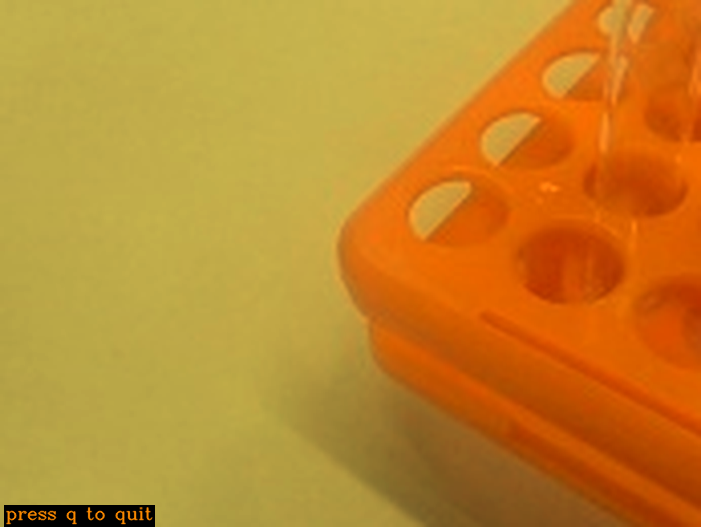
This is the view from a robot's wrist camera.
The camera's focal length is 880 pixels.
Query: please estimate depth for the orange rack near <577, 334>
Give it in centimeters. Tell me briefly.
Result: Around 13.7 cm.
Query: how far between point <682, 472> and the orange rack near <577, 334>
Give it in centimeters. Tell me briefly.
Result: That's roughly 2.4 cm.
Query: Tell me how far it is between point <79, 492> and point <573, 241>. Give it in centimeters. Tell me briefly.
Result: Approximately 11.5 cm.
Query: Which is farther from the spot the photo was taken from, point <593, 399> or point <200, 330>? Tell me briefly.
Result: That's point <200, 330>.
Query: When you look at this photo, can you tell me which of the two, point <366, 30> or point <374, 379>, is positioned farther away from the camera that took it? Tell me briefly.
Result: Looks like point <366, 30>.
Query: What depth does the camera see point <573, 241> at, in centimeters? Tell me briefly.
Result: That's 15.2 cm.
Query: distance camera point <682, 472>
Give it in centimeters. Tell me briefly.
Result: The camera is 12.7 cm from point <682, 472>.
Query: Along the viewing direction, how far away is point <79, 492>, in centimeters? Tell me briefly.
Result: Somewhere near 18.8 cm.
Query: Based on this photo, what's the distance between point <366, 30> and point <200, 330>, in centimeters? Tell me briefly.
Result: Straight line: 12.3 cm.
